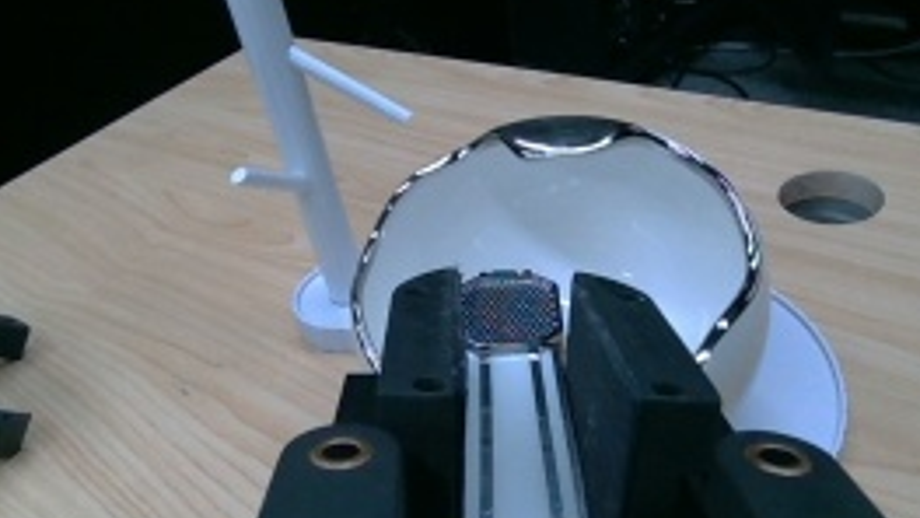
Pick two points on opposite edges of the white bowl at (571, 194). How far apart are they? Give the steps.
Physical span: about 13.0 cm
Edges: (374, 232), (763, 271)
Apparent span = sqrt((763 - 374)^2 + (271 - 232)^2) = 391 px
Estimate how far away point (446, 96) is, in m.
0.56
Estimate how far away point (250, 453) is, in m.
0.33
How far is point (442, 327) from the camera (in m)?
0.09
